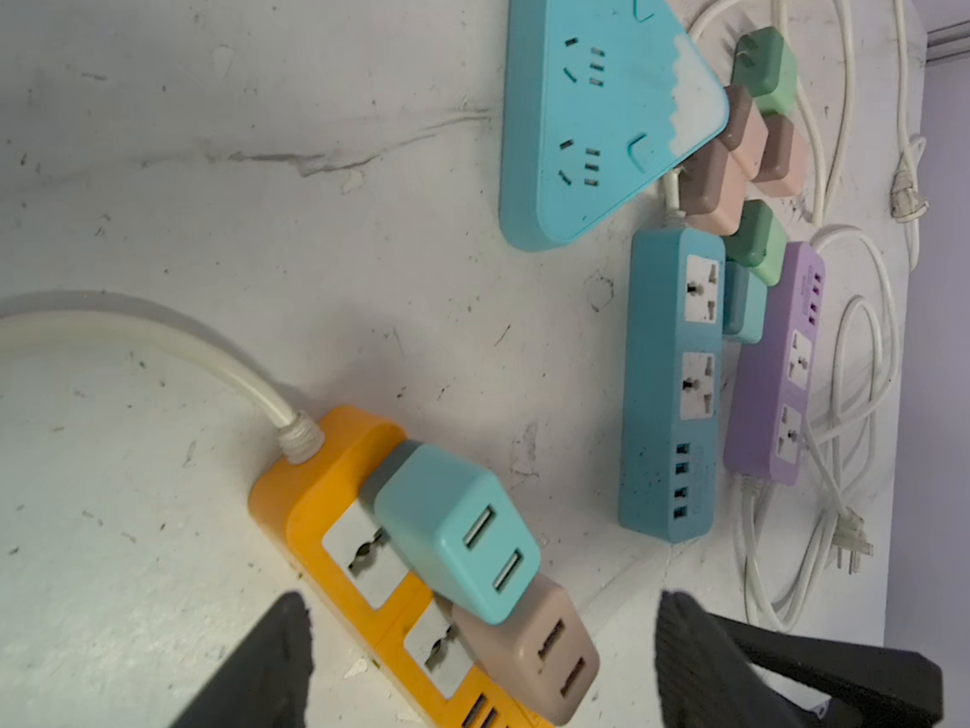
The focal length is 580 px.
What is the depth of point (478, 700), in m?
0.222
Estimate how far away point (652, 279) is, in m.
0.320
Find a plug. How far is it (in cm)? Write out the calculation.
Pixel: (539, 654)
Edge pixels: (490, 676), (583, 626)
Span in the image = sqrt((583 - 490)^2 + (676 - 626)^2) = 106 px
Physical span ≈ 3.4 cm
Distance = focal length * physical span / span in the image = 580 * 3.4 / 106 = 18.6 cm
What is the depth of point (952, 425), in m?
0.686
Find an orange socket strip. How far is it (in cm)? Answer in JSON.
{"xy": [310, 510], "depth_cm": 17.7}
